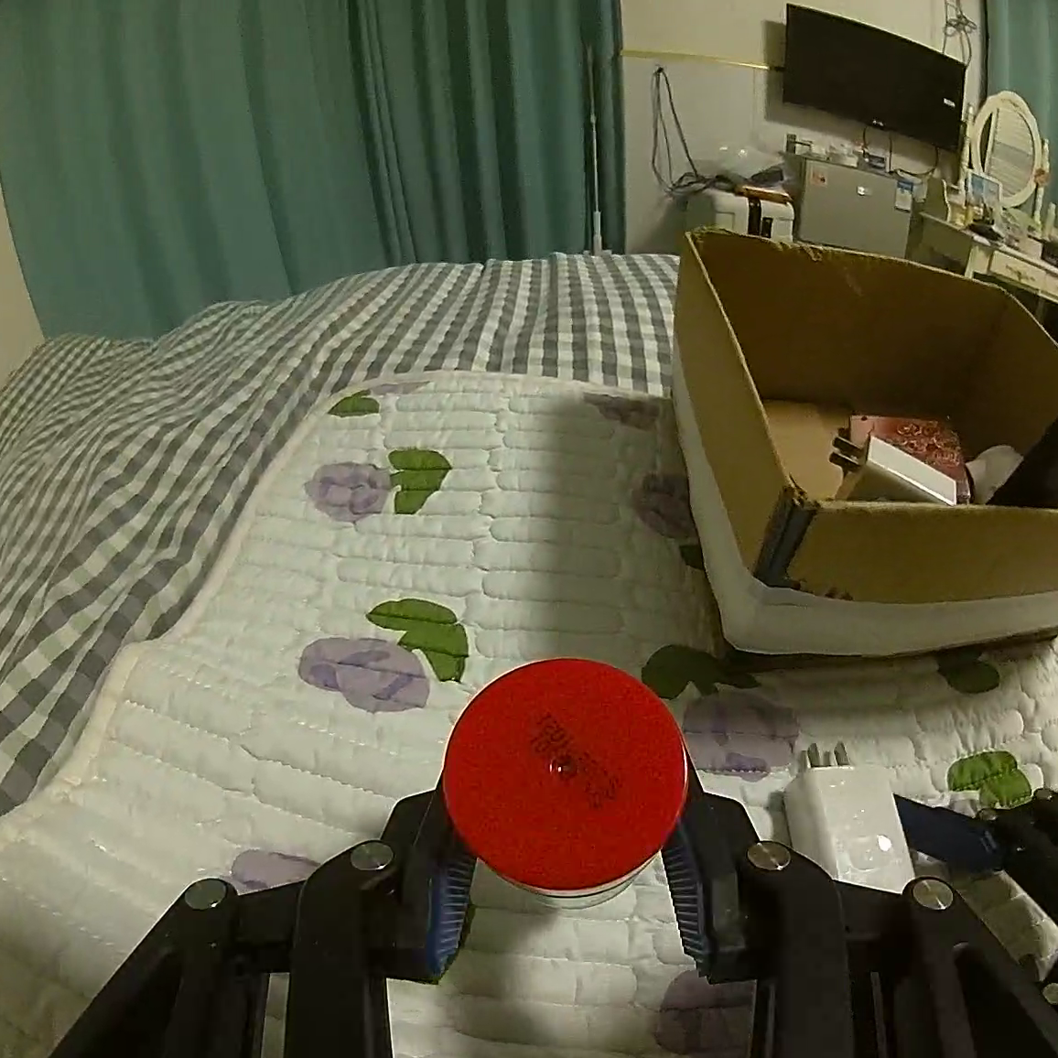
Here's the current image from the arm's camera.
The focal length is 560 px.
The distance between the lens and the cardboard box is 141mm.
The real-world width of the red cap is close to 37mm.
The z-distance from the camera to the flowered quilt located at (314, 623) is 204mm.
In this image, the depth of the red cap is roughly 83mm.
